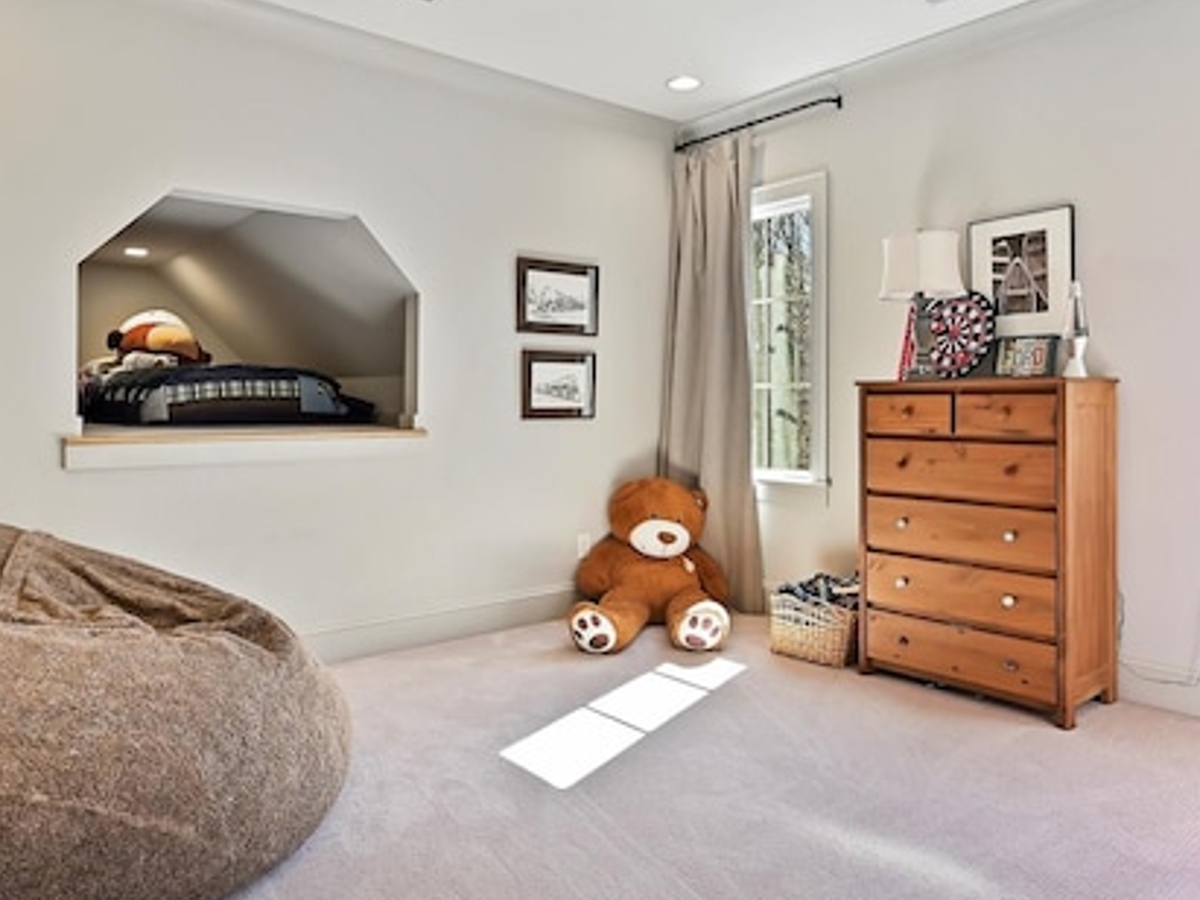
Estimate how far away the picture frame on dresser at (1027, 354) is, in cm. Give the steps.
Edge pixels: (994, 356), (1058, 356)
Real size ≈ 22.9 cm
Size in pixels = 1058 − 994 = 64 px
Focal length ≈ 900 px
Distance from the camera = focal length × real size ÷ size in pixels = 900 × 22.9 ÷ 64 = 322.0 cm
